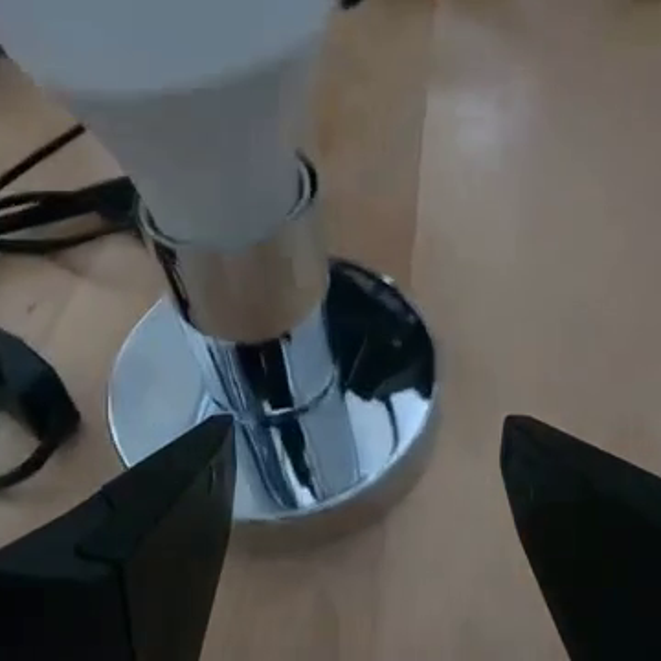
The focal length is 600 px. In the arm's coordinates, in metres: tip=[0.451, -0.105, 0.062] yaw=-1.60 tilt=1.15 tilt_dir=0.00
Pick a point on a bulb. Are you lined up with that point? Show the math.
Bulb: at (180, 74)
Where the gripper would land if lowered vertically: (371, 573)
Error right in the picture ≈ -0.025 m
Error up in the picture ≈ 0.023 m
Picture right, in the arm's axes = (cos(yaw), sin(yaw)) = (cos(-1.60), sin(-1.60)) = (-0.029, -1.000)
Picture up, in the arm's axes = (-sin(yaw), cos(yaw)) = (1.000, -0.029)
Move = error right · picture right + error up · picture up = -0.025 · (-0.029, -1.000) + 0.023 · (1.000, -0.029) = (0.024, 0.024) m
Goal = tip + move = (0.451, -0.105) + (0.024, 0.024) = (0.475, -0.081) m
Length of the move = √(0.024² + 0.024²) = 0.034 m
Lined up (within 0.02 m)? 0.034 ≥ 0.02, so no
